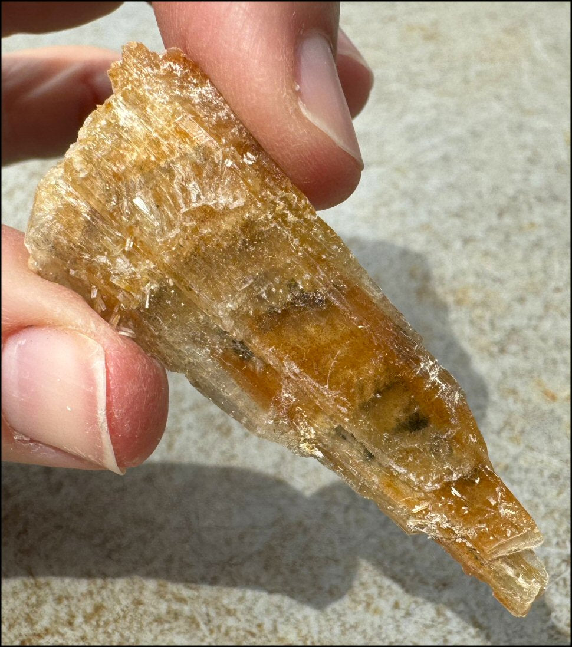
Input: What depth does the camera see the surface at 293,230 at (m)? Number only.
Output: 0.106
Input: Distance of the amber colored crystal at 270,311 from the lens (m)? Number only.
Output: 0.106
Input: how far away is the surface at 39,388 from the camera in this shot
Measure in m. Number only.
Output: 0.109
